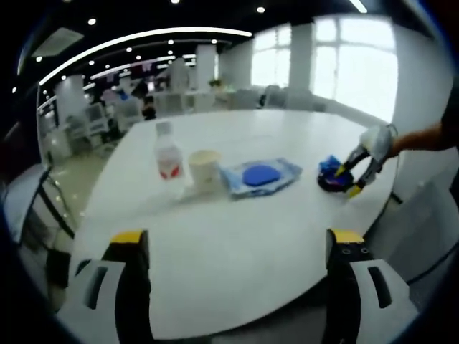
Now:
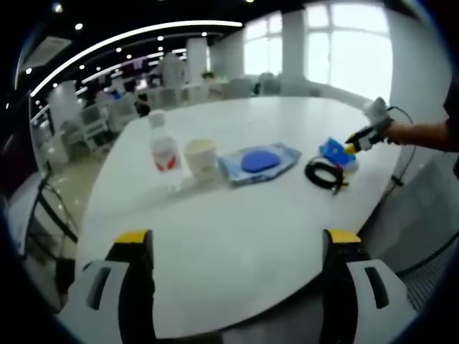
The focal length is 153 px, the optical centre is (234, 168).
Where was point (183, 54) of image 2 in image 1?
[192, 59]
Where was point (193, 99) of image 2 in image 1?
[199, 107]
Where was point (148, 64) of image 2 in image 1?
[157, 67]
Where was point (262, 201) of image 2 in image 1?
[260, 215]
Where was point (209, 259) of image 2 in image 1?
[206, 266]
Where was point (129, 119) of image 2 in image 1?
[134, 120]
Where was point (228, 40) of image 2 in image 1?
[237, 49]
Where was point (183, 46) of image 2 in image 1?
[193, 52]
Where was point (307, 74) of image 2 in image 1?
[313, 88]
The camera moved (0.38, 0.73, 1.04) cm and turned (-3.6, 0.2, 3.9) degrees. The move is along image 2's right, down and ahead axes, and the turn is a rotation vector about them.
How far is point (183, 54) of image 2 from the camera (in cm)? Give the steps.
Same point in image 1: (192, 59)
Lens distortion: too large to triangulate
Depth by eye ≈ 428.5 cm
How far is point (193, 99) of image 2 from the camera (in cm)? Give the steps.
Same point in image 1: (199, 107)
Lens distortion: too large to triangulate
Depth by eye ≈ 284.1 cm
